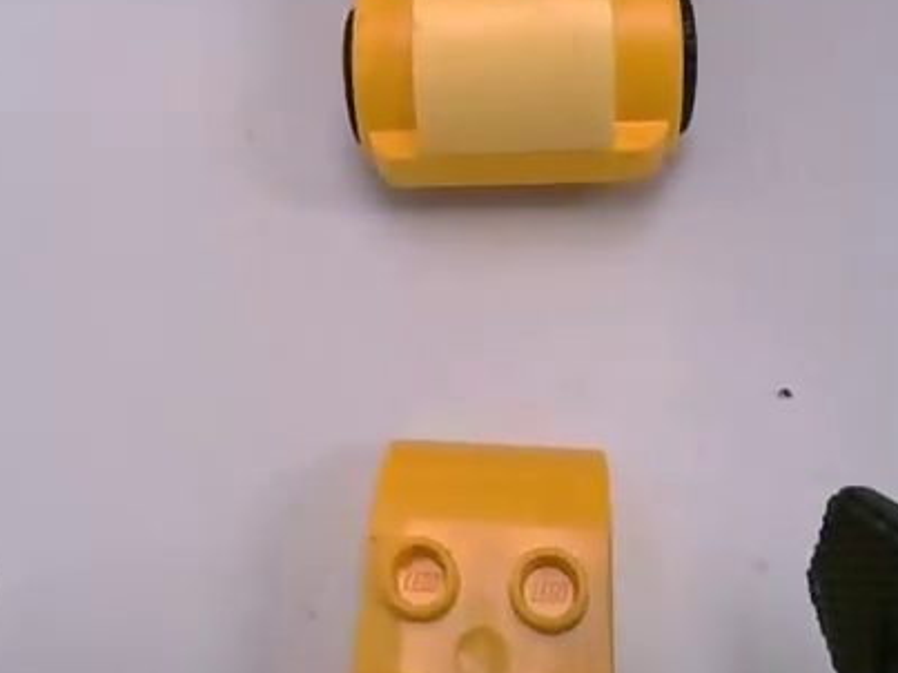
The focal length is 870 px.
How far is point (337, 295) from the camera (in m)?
0.157
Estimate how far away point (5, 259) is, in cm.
17.2
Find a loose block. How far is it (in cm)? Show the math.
Position in the image: (482, 578)
Endpoints: (364, 597), (611, 597)
Apparent size = 611 - 364 = 247 px
Actual size ~ 3.0 cm
Depth = focal length * actual size / apparent size = 870 * 3.0 / 247 = 10.6 cm
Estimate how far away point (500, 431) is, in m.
0.140
